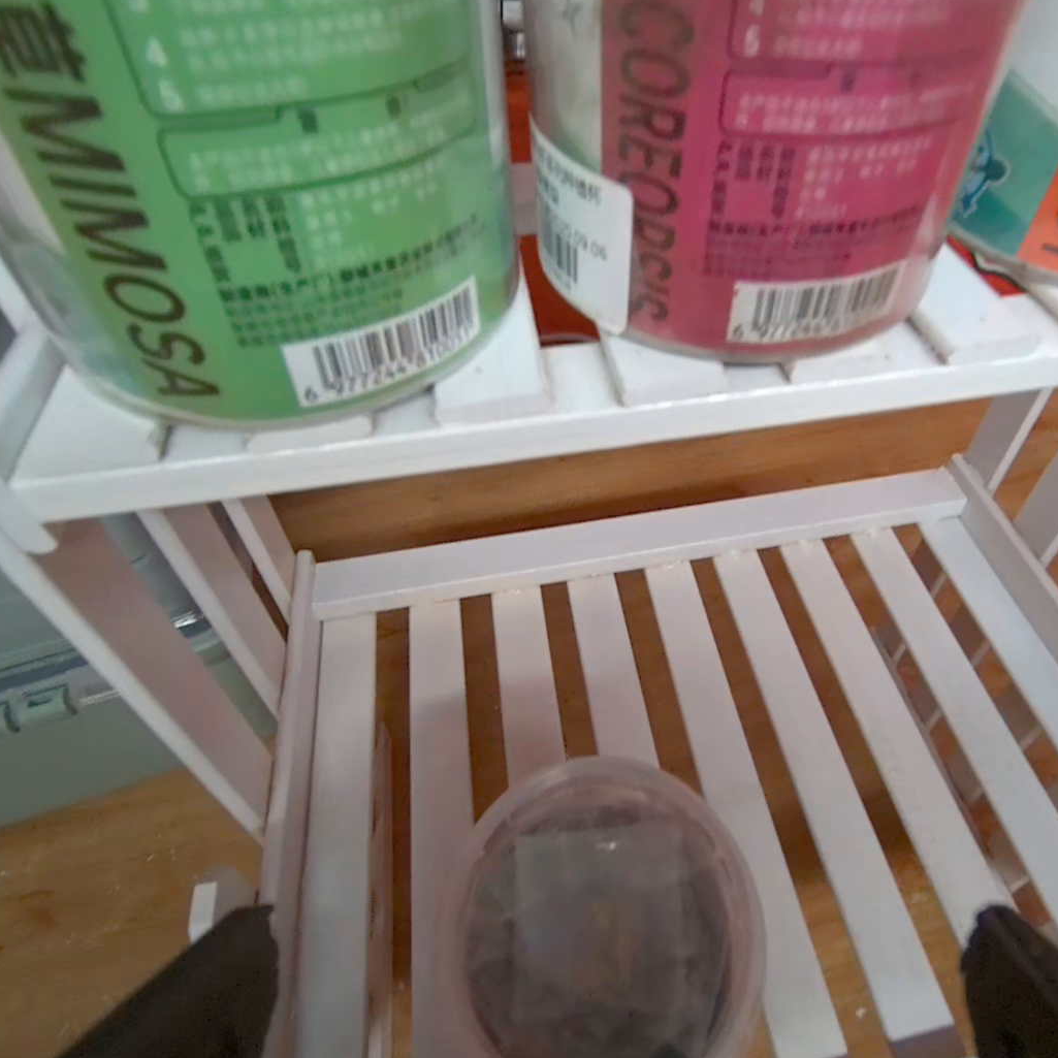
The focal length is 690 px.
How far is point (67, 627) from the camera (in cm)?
13.1
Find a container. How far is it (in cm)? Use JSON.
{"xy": [761, 93], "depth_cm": 9.6}
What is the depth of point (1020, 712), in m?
0.256
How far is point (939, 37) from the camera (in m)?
0.095
